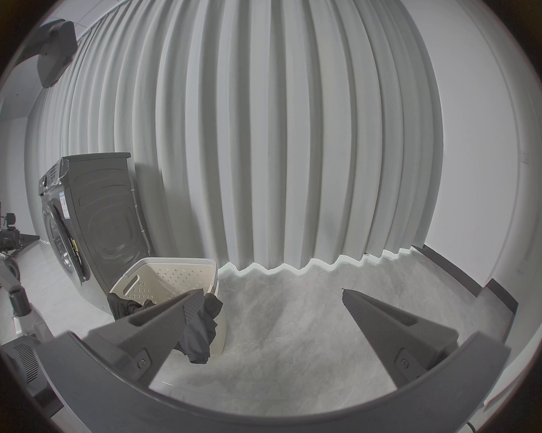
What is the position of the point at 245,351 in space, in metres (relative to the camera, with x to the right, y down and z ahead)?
(-0.107, 0.562, 0.483)

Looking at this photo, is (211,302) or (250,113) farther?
(250,113)

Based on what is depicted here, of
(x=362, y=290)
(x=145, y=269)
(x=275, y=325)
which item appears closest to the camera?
(x=145, y=269)

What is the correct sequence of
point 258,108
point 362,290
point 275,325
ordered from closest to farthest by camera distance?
point 275,325 → point 258,108 → point 362,290

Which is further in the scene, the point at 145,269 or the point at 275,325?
the point at 275,325

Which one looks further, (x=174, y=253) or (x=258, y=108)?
(x=174, y=253)

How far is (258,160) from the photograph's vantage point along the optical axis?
0.79m

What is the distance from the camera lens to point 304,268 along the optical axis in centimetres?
102.2

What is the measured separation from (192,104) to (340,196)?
3.343 ft

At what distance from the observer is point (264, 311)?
2.262 ft

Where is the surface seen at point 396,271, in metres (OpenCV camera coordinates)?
(0.940, 0.413, 0.875)

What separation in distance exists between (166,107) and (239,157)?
0.55 m

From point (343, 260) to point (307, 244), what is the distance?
14.46 inches

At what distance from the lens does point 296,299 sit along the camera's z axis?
0.76m

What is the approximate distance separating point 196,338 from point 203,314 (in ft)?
0.24

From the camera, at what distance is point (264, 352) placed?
482 mm

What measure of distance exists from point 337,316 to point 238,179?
2.923ft

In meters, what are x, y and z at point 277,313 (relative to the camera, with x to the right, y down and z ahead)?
(0.032, 0.493, 0.675)

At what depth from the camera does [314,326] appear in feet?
1.94

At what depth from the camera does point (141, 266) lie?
1.624 feet

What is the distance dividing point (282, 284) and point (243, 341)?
42.1 centimetres

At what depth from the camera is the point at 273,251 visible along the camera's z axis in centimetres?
94.8

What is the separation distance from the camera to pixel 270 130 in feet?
2.33
